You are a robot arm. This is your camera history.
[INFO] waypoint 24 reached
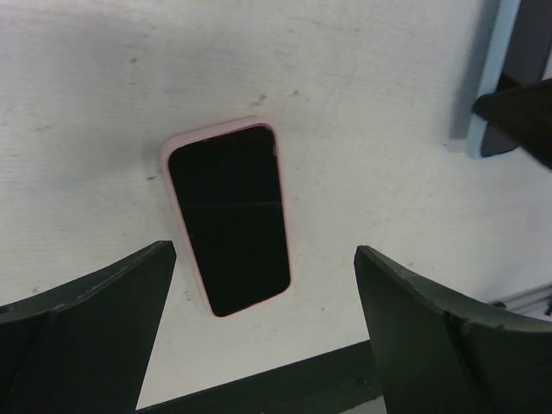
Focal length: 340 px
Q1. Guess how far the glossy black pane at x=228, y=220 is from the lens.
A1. 23.0 centimeters

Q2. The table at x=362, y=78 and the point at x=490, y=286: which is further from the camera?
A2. the point at x=490, y=286

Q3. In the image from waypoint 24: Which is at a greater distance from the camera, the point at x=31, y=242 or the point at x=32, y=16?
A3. the point at x=31, y=242

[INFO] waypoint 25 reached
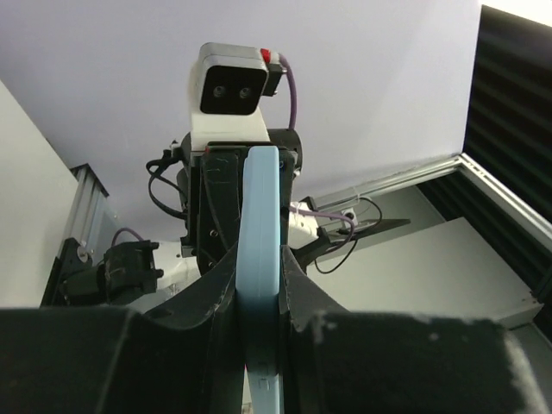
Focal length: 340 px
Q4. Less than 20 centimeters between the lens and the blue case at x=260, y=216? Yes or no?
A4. yes

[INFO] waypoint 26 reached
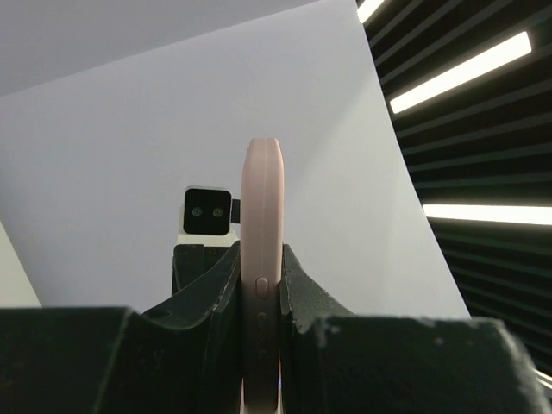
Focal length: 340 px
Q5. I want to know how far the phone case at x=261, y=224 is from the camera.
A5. 9.6 centimeters

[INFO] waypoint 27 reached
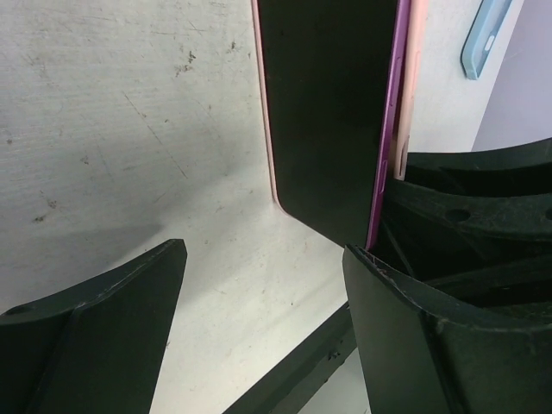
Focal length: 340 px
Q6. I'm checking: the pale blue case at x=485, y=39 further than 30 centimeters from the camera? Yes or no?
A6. yes

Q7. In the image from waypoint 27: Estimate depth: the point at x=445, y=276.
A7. 14.8 centimeters

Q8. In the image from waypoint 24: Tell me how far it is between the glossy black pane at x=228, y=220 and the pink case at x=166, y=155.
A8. 6.1 centimeters

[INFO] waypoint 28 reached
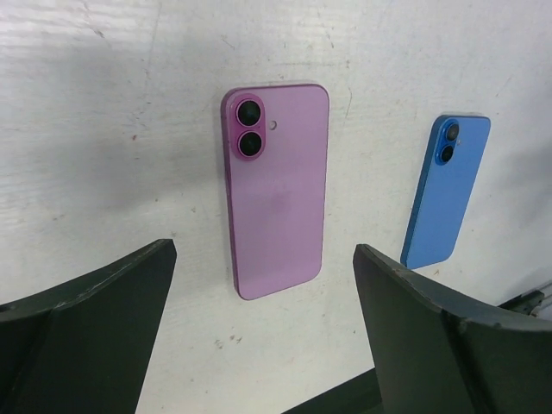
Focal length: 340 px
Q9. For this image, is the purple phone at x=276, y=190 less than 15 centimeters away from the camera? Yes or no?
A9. no

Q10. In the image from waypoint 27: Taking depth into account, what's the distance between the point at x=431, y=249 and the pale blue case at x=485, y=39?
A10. 38.2 centimeters

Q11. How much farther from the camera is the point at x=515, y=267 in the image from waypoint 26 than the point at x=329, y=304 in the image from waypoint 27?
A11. 187.2 centimeters

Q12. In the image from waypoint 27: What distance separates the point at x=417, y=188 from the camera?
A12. 15.4 centimeters

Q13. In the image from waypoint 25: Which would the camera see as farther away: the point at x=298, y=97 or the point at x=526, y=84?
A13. the point at x=526, y=84

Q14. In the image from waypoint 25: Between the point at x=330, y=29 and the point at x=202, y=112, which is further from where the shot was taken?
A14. the point at x=330, y=29

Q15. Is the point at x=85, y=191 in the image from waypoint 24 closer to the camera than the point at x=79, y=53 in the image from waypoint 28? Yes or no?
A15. no

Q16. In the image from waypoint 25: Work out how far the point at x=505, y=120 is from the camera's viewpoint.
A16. 228.1 centimeters

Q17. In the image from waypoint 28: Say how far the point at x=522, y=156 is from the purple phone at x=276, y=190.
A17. 29.9 centimeters

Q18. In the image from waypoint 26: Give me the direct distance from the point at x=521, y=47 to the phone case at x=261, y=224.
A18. 216.5 centimeters

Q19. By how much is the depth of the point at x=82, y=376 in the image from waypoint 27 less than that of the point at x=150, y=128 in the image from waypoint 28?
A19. 10.6 centimeters

